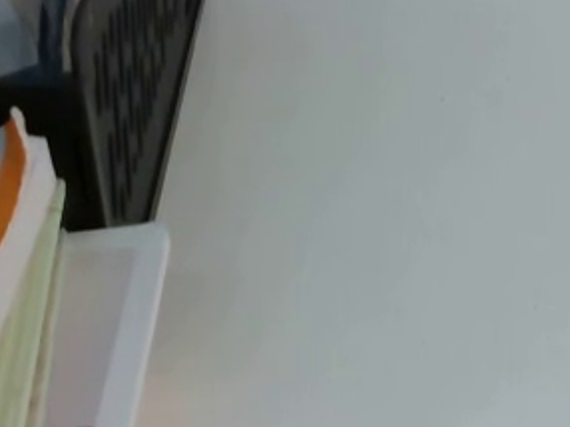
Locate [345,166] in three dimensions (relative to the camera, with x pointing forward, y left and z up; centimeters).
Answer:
(45.1, -2.3, 1.7)

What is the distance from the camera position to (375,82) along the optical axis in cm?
50.0

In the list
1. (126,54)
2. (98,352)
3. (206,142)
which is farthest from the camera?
(206,142)

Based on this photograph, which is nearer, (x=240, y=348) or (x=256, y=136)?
(x=240, y=348)

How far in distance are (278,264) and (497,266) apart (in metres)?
0.07

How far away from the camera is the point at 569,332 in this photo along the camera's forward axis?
1.222 ft

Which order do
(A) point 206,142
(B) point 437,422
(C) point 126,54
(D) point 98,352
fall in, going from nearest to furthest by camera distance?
(D) point 98,352 < (B) point 437,422 < (C) point 126,54 < (A) point 206,142

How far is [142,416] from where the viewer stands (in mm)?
349

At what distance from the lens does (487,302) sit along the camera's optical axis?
385 millimetres

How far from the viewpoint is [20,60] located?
1.303ft

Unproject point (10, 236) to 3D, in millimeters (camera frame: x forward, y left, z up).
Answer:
(288, 64, -6)

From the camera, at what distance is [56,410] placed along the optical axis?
0.28m

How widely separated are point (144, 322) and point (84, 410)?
0.112ft

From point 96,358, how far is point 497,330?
13.6 cm

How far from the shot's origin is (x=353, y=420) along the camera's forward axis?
0.34 meters

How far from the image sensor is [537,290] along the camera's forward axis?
38.9cm

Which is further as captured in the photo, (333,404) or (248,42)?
(248,42)

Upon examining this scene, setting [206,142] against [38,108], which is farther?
[206,142]

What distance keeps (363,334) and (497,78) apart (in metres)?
0.17

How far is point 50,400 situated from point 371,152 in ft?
0.67

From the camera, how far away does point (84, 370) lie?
0.30m

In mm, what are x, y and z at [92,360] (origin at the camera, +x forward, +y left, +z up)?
(299, 48, -36)

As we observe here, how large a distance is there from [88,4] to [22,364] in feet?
0.37
